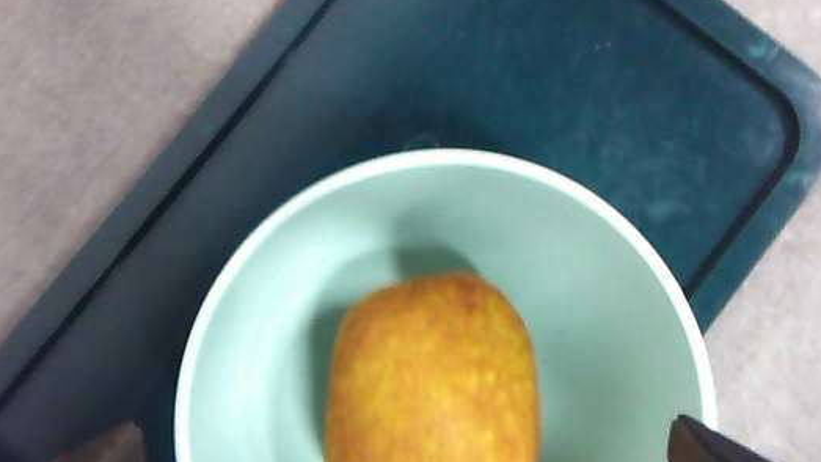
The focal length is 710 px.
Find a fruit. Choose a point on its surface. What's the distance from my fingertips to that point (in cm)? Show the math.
Where the fingertips would meet: pixel (414, 440), depth ≈ 12.3 cm
Fruit: pixel (434, 415), depth ≈ 17.1 cm
Ahead = object depth − fingertip depth = 17.1 − 12.3 = 4.8 cm
Right of the fingertips ≈ 0.5 cm
Down from the fingertips ≈ 0.6 cm
Total distance = √(ahead² + right² + down²) = √(4.8² + 0.5² + 0.6²) = 4.9 cm
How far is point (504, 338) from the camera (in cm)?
18.4
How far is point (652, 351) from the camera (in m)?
0.179
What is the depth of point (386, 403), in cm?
17.3
